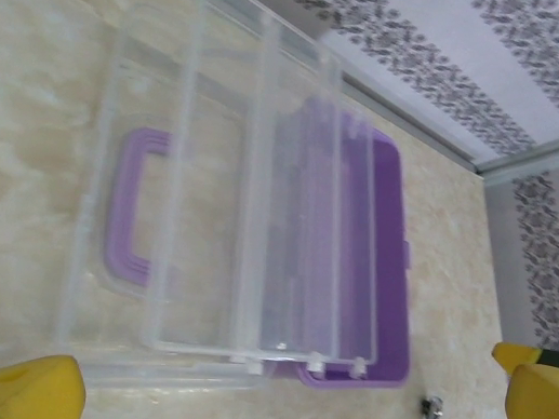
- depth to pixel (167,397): 317 mm
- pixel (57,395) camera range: 85 mm
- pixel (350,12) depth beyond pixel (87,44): 158 mm
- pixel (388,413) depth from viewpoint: 482 mm
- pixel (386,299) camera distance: 447 mm
